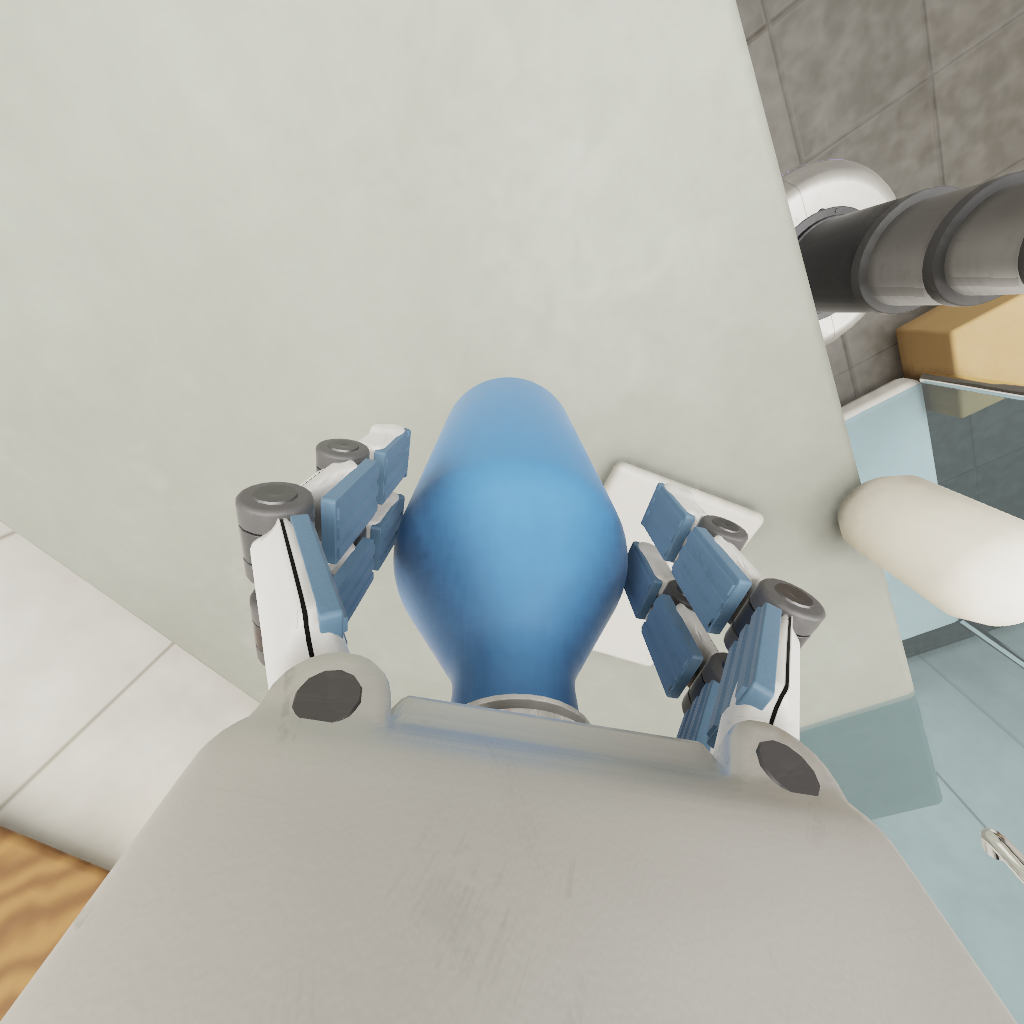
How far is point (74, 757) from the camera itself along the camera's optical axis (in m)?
0.576

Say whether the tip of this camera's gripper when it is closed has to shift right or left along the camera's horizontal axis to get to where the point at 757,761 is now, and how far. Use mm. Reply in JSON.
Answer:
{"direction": "right", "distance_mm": 29}

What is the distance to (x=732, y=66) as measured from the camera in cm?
29.8

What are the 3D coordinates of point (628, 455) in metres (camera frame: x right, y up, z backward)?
(0.136, 0.066, -0.446)

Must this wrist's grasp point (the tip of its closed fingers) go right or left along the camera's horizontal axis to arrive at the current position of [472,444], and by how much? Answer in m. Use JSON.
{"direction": "left", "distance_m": 0.021}

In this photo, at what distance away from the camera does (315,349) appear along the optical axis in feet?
1.312

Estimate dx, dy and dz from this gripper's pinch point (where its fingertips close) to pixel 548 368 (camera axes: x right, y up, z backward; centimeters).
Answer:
(3.4, 15.5, -25.5)

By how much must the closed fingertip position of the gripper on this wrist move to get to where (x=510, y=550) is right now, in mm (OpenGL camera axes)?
(-5, -8, 29)

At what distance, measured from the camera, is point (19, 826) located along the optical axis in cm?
50.8

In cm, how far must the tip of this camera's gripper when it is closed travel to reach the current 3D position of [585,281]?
31.9

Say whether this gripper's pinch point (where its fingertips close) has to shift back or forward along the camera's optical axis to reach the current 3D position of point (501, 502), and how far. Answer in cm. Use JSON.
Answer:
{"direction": "back", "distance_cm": 2.1}

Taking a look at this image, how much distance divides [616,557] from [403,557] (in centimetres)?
7.9

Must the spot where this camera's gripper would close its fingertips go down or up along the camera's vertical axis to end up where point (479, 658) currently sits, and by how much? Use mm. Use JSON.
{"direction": "down", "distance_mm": 37}

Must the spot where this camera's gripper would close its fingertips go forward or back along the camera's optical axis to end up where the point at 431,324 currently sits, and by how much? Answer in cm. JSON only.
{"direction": "forward", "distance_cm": 23.8}

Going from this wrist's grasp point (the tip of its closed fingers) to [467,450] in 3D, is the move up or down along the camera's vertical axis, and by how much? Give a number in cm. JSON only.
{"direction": "up", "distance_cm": 2.9}

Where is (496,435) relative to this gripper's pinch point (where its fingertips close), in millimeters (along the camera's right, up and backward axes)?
(-11, 36, -15)

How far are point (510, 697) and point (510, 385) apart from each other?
0.204 meters

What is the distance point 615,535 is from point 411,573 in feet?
0.250

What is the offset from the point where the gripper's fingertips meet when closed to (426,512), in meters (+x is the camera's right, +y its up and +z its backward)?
(-0.035, 0.004, 0.012)

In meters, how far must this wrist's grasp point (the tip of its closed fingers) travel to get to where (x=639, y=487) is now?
0.326
